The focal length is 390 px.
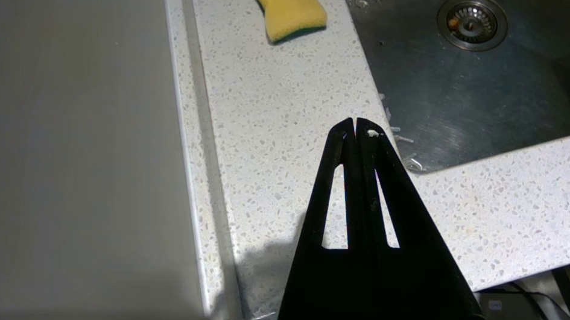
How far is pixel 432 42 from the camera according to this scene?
61.7cm

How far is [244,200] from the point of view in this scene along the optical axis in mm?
337

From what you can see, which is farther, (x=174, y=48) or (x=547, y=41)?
(x=547, y=41)

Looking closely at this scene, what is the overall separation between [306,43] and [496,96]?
1.179 ft

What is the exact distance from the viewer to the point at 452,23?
0.63 metres

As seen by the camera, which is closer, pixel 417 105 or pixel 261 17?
pixel 261 17

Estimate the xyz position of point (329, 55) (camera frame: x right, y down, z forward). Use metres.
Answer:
(0.044, -0.102, 0.372)

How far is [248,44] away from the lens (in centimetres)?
38.7

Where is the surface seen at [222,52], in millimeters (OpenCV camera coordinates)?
(-60, -106, 387)

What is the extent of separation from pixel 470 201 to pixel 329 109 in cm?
14.5

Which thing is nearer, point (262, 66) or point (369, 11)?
point (262, 66)

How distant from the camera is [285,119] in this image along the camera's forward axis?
357 mm

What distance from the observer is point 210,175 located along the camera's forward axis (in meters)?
0.31

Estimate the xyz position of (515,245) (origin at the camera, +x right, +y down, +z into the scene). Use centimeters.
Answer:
(18.4, 6.9, 29.7)

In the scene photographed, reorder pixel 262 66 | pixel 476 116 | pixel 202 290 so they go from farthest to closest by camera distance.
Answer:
pixel 476 116 → pixel 262 66 → pixel 202 290

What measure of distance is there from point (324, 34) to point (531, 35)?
17.16 inches

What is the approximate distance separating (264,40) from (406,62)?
0.32 m

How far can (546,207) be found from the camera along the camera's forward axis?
30.3 centimetres

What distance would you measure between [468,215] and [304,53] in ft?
0.69

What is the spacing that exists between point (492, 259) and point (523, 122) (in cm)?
34.6

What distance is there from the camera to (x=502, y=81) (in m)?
0.58

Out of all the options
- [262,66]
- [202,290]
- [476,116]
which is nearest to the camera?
[202,290]

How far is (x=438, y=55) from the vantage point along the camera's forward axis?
608 mm
